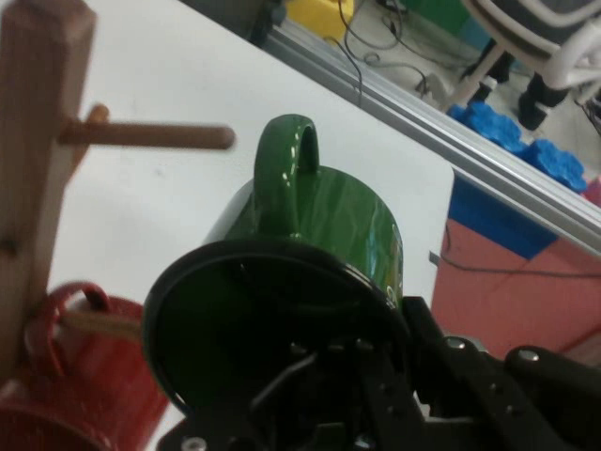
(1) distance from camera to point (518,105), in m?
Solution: around 2.511 m
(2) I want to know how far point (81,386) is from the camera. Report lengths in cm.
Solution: around 29.3 cm
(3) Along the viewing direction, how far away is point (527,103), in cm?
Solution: around 241.4 cm
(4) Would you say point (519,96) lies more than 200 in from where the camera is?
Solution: nope
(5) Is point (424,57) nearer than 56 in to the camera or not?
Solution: nope
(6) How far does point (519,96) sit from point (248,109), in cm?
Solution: around 217.8 cm
